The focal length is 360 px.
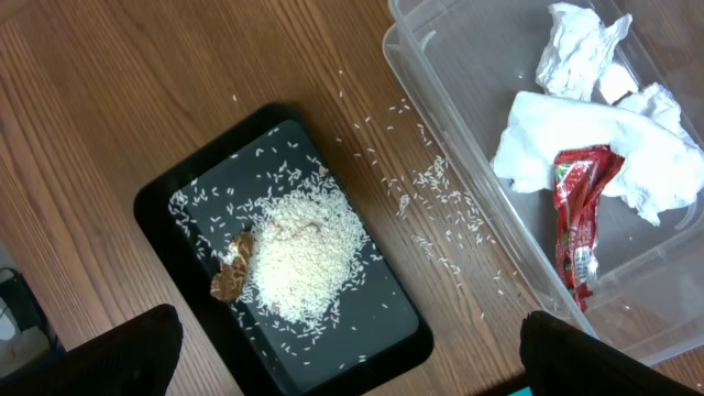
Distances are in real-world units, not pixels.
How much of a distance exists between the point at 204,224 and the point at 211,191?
0.117 ft

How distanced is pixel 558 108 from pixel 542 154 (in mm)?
40

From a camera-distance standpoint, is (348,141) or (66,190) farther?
(66,190)

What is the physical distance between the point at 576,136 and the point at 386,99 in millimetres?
168

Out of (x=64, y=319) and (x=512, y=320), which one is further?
(x=64, y=319)

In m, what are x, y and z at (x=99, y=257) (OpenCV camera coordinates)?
(-0.277, 0.063, 0.385)

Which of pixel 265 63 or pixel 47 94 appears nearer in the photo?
pixel 265 63

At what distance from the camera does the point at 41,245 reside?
39.2cm

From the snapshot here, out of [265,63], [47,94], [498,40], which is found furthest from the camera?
[47,94]

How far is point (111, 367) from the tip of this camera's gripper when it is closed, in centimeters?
5.3

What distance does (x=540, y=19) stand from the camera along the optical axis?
1.068 feet

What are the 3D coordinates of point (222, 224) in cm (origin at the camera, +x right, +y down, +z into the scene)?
(-13.5, 2.6, 36.7)

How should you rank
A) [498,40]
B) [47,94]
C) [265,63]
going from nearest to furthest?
[498,40]
[265,63]
[47,94]

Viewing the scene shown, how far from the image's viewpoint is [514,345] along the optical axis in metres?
0.350

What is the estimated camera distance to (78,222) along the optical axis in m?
0.385

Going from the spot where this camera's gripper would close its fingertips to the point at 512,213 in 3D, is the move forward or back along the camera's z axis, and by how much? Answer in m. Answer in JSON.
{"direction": "forward", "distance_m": 0.169}

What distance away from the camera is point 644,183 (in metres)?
0.296

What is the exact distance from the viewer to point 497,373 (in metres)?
0.354

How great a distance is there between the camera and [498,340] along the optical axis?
351 mm

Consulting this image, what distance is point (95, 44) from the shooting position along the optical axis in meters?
0.368

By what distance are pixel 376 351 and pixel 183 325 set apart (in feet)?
0.682

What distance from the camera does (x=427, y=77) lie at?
255mm

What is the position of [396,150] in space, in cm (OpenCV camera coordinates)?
(4.1, -4.8, 34.7)

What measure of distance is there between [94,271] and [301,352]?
245 mm

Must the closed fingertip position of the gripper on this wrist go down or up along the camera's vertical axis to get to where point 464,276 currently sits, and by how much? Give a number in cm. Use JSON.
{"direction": "down", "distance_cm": 4.2}

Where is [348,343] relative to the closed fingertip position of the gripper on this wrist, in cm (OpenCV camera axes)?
(-0.5, 11.3, 26.9)

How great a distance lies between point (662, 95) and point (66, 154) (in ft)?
1.887
